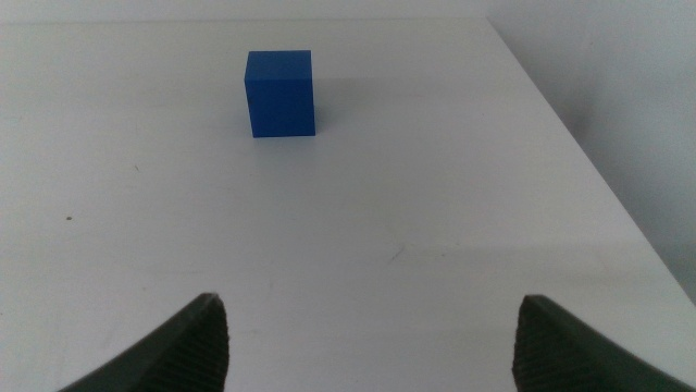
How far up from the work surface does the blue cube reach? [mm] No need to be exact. 49 millimetres
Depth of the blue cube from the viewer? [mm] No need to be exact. 368 millimetres
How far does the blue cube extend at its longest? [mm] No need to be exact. 69 millimetres
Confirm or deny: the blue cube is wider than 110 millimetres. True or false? False
